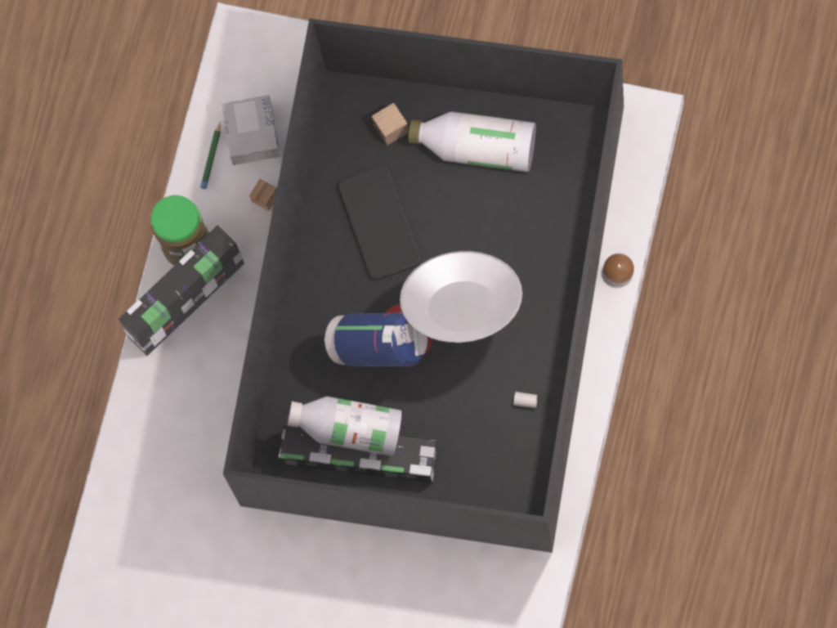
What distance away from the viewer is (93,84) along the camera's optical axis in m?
5.042

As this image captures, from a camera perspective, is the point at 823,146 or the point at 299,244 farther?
the point at 823,146

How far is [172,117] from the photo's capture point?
5.017 m

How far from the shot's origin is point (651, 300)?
192.02 inches

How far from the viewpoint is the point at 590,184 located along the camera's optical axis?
4.268 m

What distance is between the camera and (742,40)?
4.984 m

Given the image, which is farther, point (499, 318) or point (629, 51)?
point (629, 51)

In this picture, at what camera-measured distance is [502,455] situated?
164.28 inches

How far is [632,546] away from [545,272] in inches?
26.67

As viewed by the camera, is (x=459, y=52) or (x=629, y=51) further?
(x=629, y=51)

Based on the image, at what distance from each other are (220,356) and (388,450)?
0.927 ft

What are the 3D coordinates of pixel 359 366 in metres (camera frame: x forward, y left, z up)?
(4.220, 0.076, -0.067)

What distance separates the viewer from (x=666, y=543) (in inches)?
187.83

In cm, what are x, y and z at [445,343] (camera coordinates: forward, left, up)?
(422.0, -3.5, -3.8)

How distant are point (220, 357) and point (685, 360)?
88.6cm

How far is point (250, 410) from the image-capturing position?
4.121m

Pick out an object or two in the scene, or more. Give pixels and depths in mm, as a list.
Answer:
- box [251,130]: 4291 mm

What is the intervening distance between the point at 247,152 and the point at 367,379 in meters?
0.338
